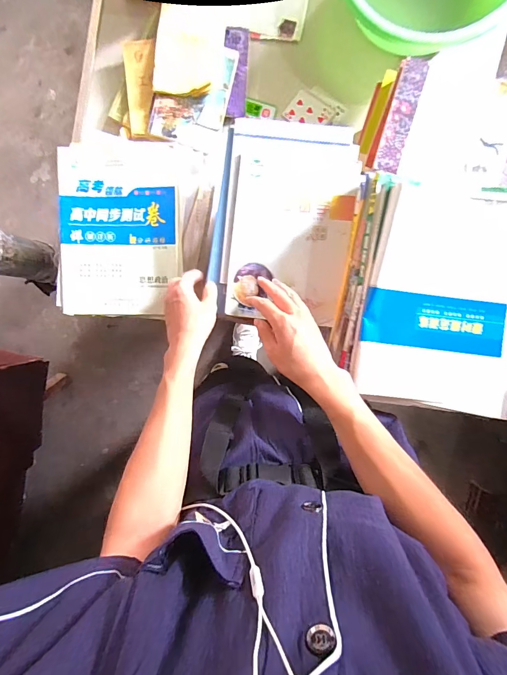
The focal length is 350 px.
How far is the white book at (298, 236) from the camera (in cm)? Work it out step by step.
Edge pixels: (269, 120), (250, 318)
Physical span ≈ 31.1 cm
Apparent span = √((269 - 250)² + (318 - 120)²) = 199 px
Depth = focal length · physical span / apparent span = 350 · 31.1 / 199 = 54.7 cm
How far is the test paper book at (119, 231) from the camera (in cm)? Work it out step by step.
Edge pixels: (117, 145), (117, 316)
Physical span ≈ 30.2 cm
Apparent span = 316 - 145 = 171 px
Depth = focal length · physical span / apparent span = 350 · 30.2 / 171 = 61.8 cm
